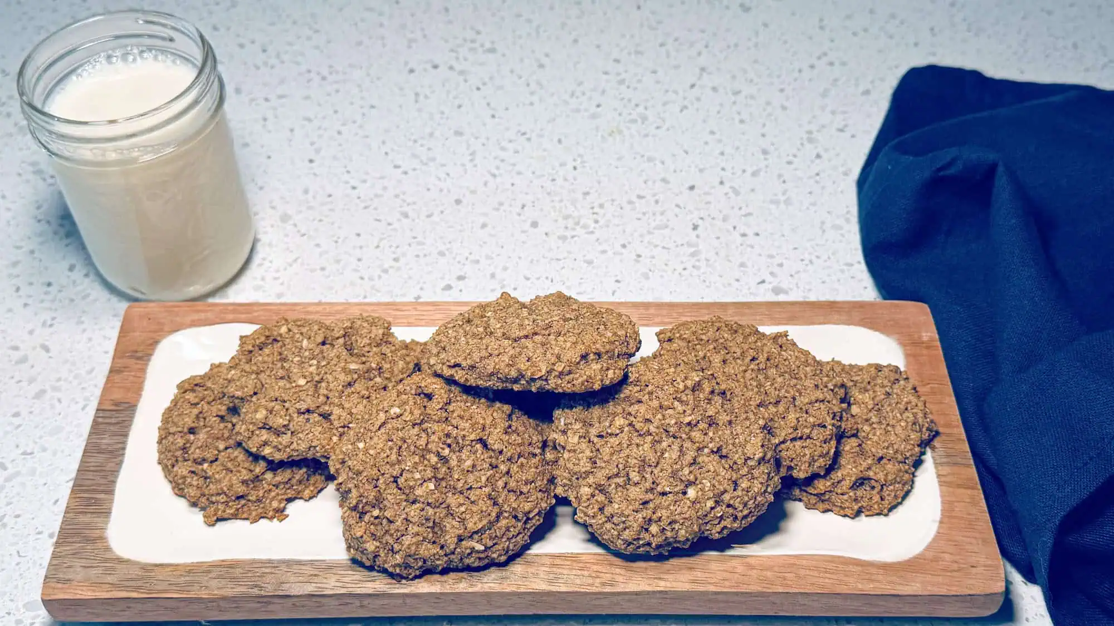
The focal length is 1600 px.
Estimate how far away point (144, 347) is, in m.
0.608
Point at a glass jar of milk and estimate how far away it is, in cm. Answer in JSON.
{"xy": [140, 152], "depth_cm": 60.8}
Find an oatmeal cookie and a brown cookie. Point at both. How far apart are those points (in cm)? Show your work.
Oatmeal cookie: pixel (533, 345), depth ≈ 54.6 cm
Brown cookie: pixel (439, 479), depth ≈ 55.1 cm
Gap across the image ≈ 5.7 cm
Depth gap = 55.1 − 54.6 = 0.5 cm
Straight-line distance = √(gap across the image² + depth gap²) = √(5.7² + 0.5²) = 5.7 cm
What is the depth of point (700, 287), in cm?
71.9
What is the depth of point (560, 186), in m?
0.757
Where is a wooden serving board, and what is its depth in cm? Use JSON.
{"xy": [523, 576], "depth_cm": 55.2}
